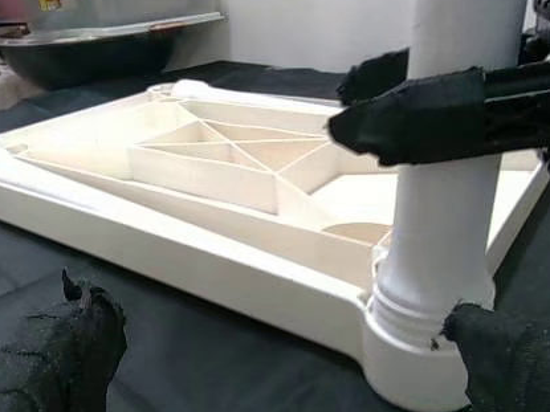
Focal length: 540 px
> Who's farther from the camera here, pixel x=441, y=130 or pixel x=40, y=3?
Pixel x=40, y=3.
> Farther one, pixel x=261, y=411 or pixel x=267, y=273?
Pixel x=267, y=273.
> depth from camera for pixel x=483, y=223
20.1cm.
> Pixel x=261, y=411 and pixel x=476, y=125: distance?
15.1cm.
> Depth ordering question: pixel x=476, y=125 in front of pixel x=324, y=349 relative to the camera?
Yes.
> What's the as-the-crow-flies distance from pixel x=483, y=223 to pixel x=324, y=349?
11.1cm.
